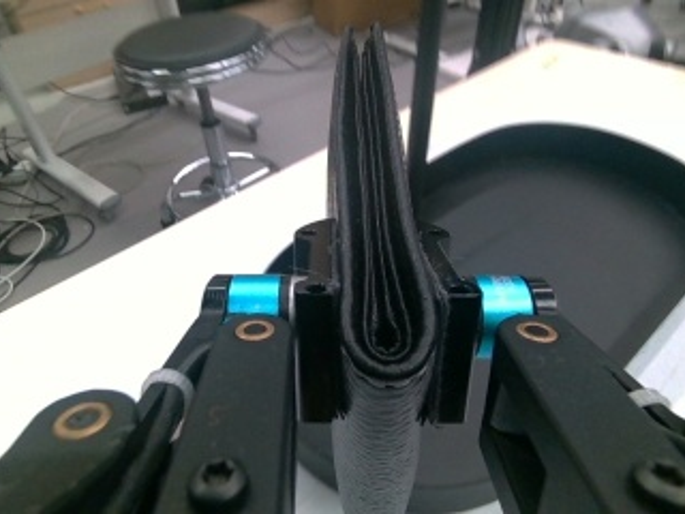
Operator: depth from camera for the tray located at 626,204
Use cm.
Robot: about 31.2 centimeters
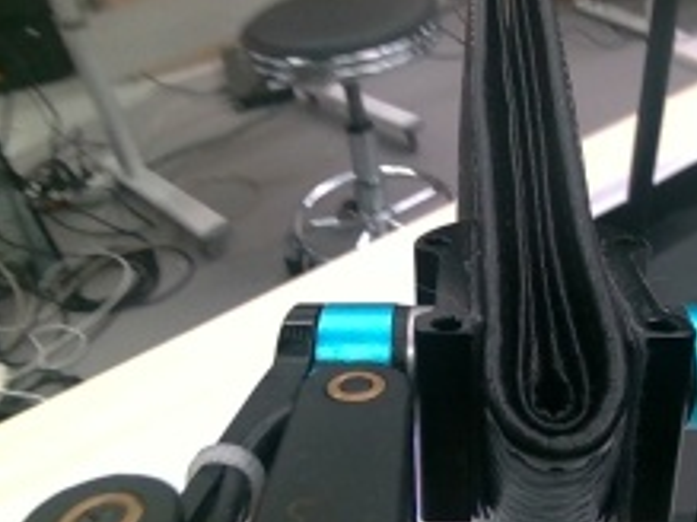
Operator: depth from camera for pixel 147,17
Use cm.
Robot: about 163.7 centimeters
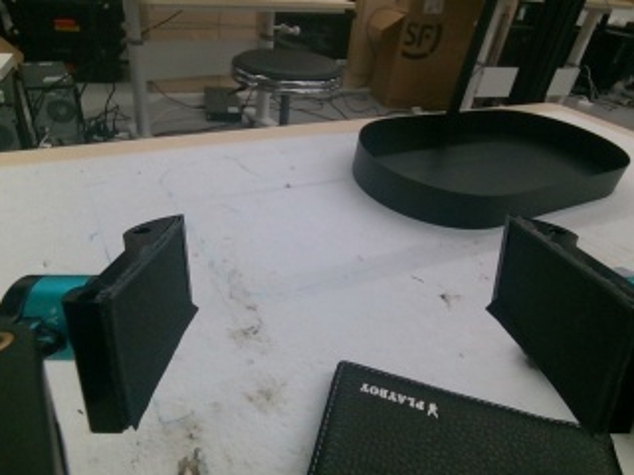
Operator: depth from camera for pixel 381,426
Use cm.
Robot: about 16.9 centimeters
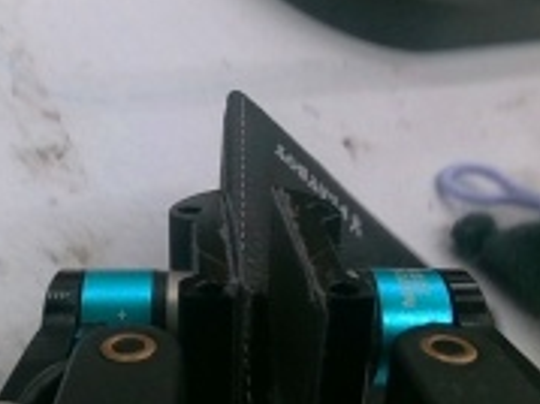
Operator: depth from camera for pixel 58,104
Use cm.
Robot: about 20.8 centimeters
